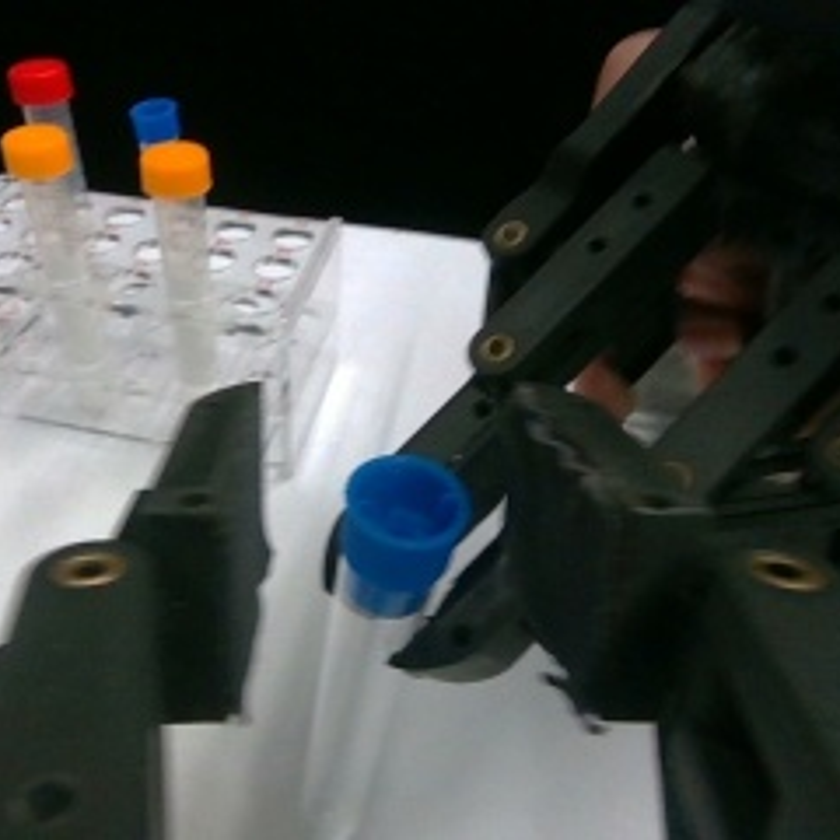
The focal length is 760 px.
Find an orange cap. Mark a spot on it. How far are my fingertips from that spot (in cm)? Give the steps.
Where the fingertips would meet: at (383, 471), depth ≈ 11.4 cm
Orange cap: at (173, 162), depth ≈ 23.4 cm
Ahead = object depth - fingertip depth = 23.4 - 11.4 = 12.0 cm
Right of the fingertips ≈ -5.4 cm
Down from the fingertips ≈ -8.7 cm
Total distance = sqrt(ahead^2 + right^2 + down^2) = sqrt(12.0^2 + (-5.4)^2 + (-8.7)^2) = 15.8 cm
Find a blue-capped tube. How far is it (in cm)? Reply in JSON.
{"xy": [407, 512], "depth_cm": 11.0}
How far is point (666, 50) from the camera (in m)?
0.132
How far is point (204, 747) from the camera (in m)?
0.219
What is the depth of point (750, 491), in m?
0.104
